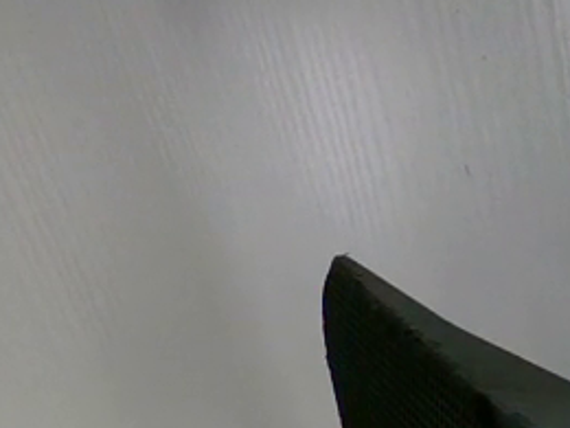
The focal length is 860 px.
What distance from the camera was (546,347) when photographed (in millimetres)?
325

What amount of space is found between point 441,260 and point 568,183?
0.048 meters

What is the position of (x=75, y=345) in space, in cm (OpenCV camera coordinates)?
(-8.6, 5.4, 34.7)

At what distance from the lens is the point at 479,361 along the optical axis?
10.4 centimetres

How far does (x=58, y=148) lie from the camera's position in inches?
12.07

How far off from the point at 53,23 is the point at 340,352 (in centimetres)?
19.0

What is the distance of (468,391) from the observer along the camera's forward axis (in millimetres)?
93

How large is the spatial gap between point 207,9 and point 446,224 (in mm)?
109

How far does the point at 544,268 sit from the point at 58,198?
0.173 m

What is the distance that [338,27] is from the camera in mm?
279

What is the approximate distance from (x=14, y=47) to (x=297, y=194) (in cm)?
11.2

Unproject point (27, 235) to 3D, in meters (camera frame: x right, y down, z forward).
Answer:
(-0.100, 0.009, 0.325)

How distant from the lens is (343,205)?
0.308 metres

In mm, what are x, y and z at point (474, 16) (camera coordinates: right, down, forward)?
(57, -61, 274)

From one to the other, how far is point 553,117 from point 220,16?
0.110 meters

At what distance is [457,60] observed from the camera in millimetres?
281

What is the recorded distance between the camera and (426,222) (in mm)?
308

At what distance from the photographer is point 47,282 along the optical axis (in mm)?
334
